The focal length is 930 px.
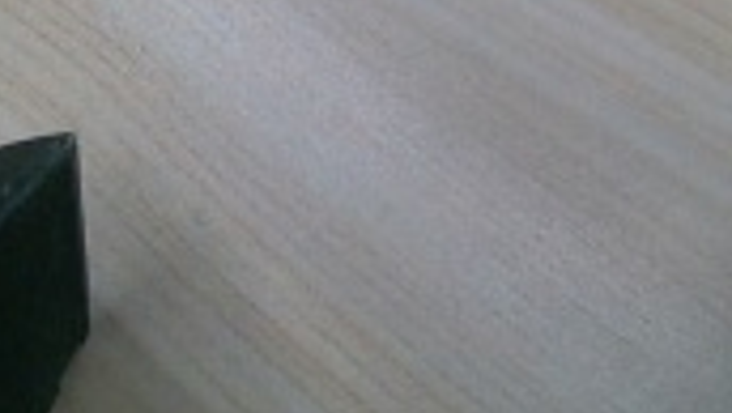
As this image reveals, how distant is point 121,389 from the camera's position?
10.1 centimetres

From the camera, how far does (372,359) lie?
0.102m

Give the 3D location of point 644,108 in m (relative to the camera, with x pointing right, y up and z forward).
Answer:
(0.034, 0.012, 0.113)

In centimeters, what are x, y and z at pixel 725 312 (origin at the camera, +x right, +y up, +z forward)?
(4.0, -1.2, 10.3)

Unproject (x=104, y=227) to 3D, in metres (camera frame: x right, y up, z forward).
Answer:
(-0.030, -0.002, 0.108)

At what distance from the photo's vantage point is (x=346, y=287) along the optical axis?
105 mm

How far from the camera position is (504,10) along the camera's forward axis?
119mm

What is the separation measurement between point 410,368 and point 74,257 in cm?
3.7

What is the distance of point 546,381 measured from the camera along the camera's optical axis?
100mm

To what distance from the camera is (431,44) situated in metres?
0.117

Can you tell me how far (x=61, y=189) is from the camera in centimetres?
8.1

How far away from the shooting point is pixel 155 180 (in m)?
0.110

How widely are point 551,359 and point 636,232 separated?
0.72 inches

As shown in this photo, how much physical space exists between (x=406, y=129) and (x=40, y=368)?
51 mm

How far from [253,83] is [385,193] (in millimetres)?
22

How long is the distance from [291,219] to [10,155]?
1.40 inches

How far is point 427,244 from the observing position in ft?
0.349
